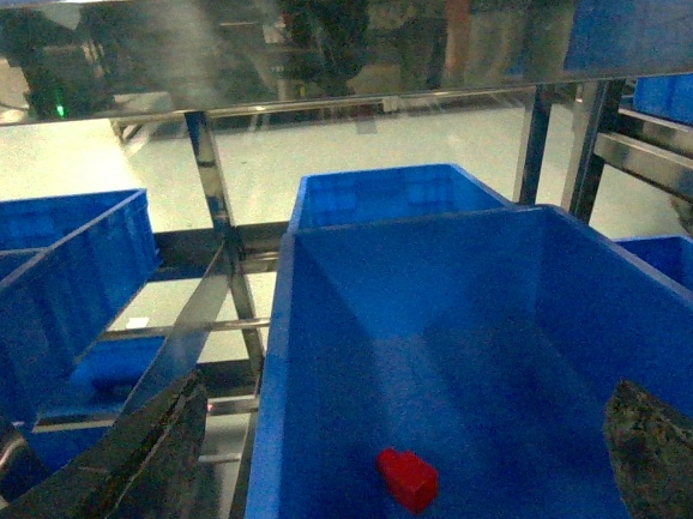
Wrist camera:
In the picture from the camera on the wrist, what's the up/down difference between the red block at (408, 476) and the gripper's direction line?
28.6cm down
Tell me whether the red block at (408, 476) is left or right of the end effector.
Right
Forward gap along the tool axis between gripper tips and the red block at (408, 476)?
19.8cm
